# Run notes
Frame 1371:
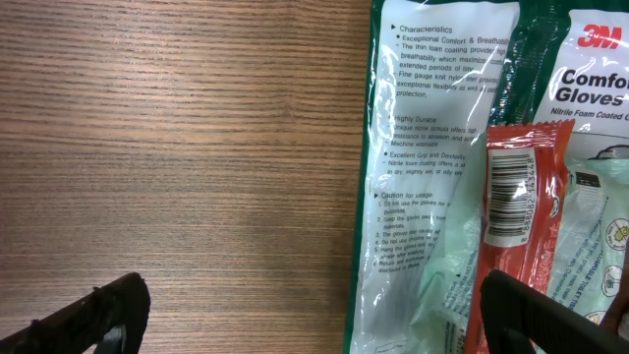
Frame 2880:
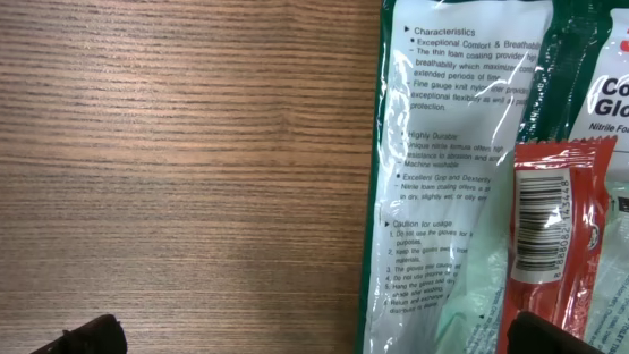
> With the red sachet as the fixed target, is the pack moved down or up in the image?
down
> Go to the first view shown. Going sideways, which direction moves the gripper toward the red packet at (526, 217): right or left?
right
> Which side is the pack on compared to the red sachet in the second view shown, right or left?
left
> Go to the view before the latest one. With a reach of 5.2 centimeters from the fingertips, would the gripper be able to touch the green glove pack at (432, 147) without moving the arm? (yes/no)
no
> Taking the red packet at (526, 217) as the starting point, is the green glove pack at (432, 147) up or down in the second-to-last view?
up
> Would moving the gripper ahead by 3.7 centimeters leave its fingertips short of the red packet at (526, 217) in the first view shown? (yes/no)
no
